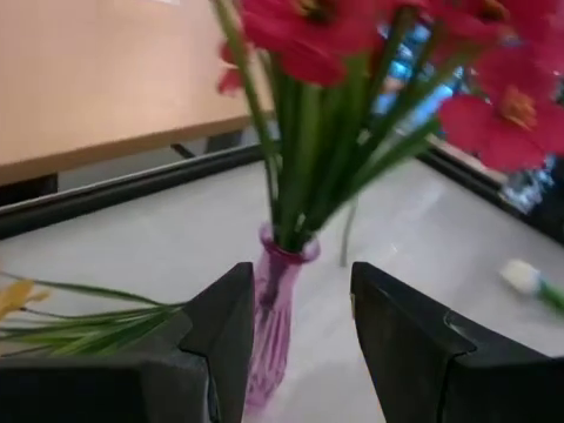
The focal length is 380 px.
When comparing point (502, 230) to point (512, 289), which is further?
point (502, 230)

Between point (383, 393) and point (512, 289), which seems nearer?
point (383, 393)

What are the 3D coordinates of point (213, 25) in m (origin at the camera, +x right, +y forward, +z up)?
(-0.189, 1.032, 0.508)

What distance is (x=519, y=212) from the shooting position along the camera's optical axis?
689 mm

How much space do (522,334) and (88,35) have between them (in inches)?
33.27

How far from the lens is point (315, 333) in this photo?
1.164 ft

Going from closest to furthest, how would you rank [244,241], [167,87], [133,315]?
[133,315]
[244,241]
[167,87]

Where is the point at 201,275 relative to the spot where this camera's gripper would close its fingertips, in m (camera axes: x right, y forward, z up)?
(-0.085, 0.259, -0.043)

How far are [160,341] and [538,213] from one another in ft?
2.506

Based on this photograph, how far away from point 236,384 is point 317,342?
282mm

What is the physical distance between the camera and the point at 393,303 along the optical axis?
0.259 feet

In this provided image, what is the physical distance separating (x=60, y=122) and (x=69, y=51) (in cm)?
25.2

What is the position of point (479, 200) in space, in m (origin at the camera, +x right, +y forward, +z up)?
(0.361, 0.707, 0.020)

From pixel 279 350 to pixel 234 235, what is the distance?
0.201 meters

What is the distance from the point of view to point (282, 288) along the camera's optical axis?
21.6 cm

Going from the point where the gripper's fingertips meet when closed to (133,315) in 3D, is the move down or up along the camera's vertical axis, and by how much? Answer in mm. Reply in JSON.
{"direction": "down", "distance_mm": 62}

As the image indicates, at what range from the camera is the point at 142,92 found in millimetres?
592

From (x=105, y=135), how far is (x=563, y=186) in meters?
0.709

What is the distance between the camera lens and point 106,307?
309 millimetres

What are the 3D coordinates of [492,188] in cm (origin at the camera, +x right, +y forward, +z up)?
(39.5, 72.5, 4.3)

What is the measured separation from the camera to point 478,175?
76.2 cm

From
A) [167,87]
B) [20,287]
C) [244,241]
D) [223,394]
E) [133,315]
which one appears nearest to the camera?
[223,394]

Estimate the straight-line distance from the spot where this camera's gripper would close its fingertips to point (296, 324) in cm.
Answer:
26.1

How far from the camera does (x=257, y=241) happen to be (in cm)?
43.3

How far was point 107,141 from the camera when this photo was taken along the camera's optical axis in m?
0.461

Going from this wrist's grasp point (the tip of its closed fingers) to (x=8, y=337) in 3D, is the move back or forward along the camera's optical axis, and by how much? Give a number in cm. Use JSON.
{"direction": "forward", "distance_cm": 14.3}

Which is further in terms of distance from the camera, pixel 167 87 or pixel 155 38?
pixel 155 38
